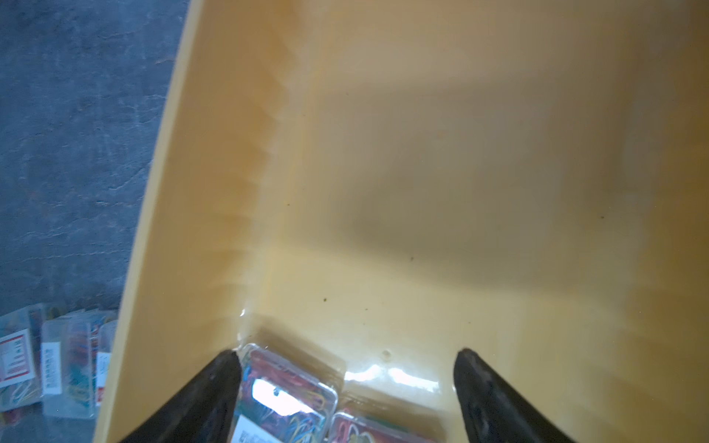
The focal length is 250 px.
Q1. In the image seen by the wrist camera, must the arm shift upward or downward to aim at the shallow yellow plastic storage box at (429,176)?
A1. Up

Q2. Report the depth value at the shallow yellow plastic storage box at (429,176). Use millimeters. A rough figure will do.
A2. 154 mm

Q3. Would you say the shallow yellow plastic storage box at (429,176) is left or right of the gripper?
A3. Right

